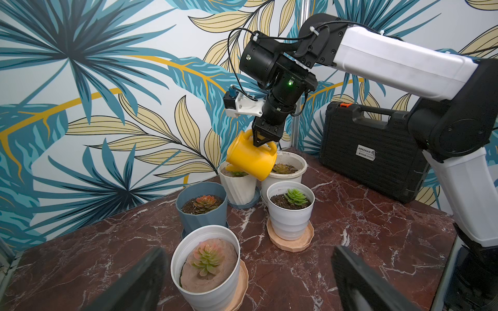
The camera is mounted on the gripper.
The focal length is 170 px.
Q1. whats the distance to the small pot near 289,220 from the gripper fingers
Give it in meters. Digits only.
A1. 0.379

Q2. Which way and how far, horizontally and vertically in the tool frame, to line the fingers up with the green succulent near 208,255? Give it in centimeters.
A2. left 7.8, down 22.6

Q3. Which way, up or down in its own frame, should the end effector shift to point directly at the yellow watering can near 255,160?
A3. down

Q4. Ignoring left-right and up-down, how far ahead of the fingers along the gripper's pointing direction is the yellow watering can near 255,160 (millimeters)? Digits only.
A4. 347

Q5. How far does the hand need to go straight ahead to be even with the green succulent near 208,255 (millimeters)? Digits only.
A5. 156

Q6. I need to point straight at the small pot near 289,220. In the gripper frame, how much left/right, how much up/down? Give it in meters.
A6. right 0.104, down 0.253

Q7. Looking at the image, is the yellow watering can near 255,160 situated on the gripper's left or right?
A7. right

